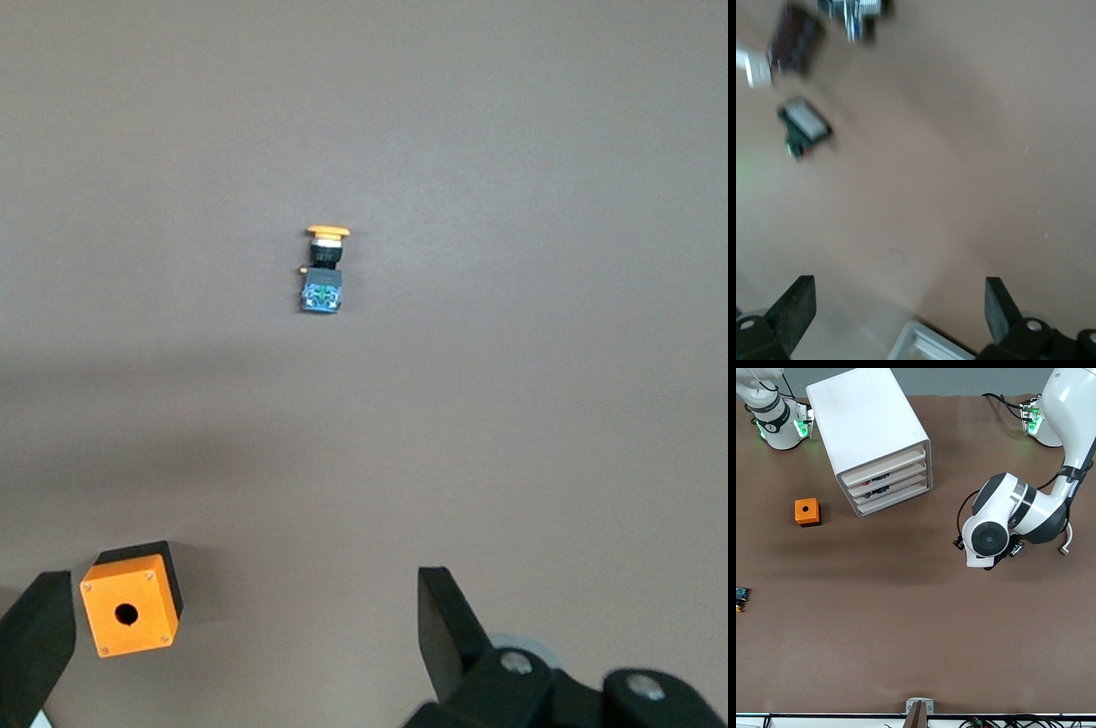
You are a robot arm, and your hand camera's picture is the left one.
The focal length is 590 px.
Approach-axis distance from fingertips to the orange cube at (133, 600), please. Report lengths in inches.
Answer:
Approx. 14.0in
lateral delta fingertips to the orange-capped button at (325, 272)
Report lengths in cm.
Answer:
Right 5.1cm
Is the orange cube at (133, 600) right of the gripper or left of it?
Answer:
Left
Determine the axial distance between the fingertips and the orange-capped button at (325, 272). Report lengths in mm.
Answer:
Approx. 378mm
